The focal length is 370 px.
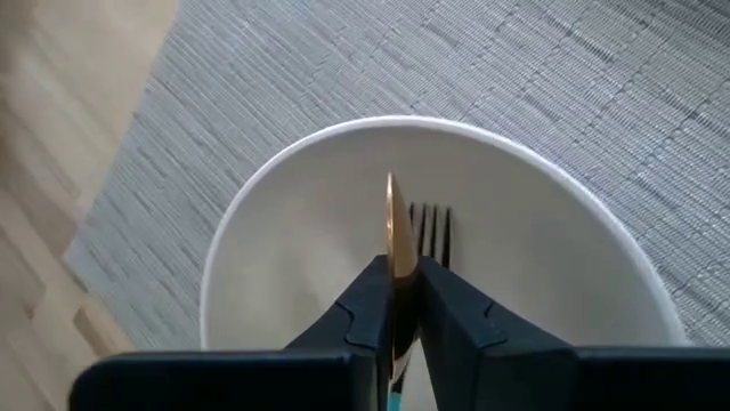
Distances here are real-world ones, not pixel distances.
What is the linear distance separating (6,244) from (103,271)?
0.420 ft

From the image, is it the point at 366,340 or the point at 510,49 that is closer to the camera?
the point at 366,340

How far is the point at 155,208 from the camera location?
23.8cm

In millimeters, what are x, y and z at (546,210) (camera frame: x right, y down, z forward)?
(48, 1, 99)

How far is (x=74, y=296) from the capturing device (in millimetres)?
283

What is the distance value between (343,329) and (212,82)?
0.629 ft

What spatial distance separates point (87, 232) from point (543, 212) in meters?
0.305

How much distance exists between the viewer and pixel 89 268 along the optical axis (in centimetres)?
27.1

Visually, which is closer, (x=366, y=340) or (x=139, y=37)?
(x=366, y=340)

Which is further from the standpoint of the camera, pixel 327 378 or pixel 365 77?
pixel 365 77

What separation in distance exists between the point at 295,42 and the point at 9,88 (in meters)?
0.265

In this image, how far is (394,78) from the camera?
16.8 centimetres

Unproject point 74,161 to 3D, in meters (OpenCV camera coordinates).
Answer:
(-0.214, -0.033, 0.266)

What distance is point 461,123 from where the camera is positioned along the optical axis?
15.8 cm

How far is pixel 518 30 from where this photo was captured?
14.6cm

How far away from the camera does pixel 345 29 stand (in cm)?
17.5

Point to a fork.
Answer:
(432,224)

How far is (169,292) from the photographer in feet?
0.788
